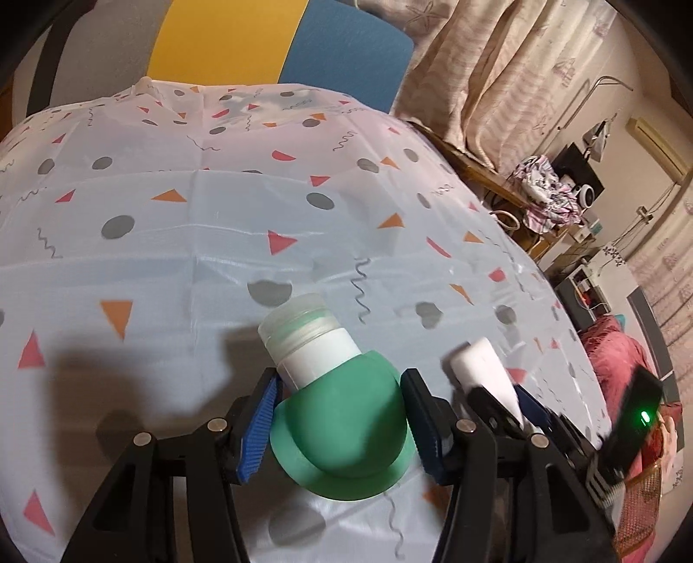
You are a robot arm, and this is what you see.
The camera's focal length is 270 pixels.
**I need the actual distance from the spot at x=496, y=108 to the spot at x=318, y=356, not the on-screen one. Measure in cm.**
Approx. 123.2 cm

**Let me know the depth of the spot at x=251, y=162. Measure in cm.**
Approx. 29.6 cm

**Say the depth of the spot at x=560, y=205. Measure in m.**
Approx. 1.082 m

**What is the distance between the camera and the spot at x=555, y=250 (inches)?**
Approx. 63.3 in

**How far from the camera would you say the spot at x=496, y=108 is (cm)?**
Approx. 74.0 cm

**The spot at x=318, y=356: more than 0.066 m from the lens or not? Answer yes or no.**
Yes

